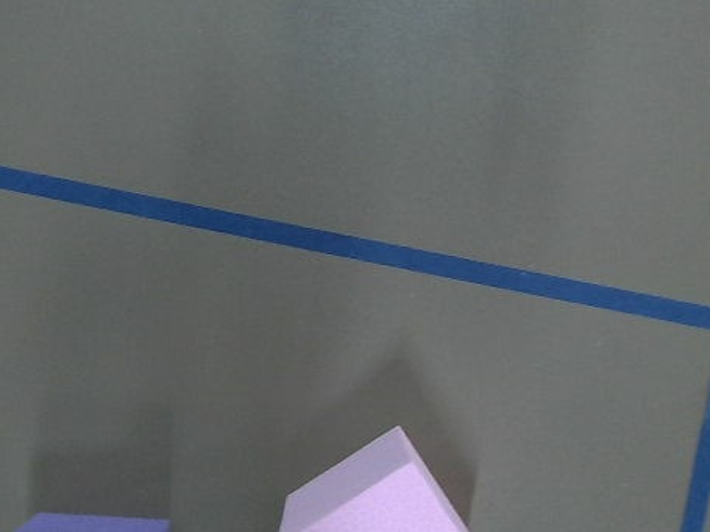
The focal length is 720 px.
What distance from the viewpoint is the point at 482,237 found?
32.4 centimetres

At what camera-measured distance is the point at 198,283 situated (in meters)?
0.322

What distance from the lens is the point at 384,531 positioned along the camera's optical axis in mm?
258

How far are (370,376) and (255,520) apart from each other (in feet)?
0.276

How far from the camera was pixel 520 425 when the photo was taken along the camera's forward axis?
325 millimetres

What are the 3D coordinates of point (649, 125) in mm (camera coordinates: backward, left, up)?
(-325, -130, 62)

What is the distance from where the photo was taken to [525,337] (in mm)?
325

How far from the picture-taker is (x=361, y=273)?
0.324m

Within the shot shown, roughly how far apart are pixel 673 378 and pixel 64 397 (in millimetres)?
274

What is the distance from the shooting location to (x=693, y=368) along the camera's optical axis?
0.326m

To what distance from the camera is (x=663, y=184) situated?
12.82 inches

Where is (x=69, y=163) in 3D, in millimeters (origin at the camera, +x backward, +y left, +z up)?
(-321, 129, 46)

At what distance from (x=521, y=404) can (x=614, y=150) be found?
4.73 inches

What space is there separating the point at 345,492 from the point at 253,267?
108 mm

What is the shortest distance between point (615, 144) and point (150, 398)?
23.7cm

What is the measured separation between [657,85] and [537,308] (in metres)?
0.111

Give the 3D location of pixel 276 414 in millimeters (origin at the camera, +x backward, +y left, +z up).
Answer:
(-323, 35, -67)

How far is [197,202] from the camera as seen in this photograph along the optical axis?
1.056 ft
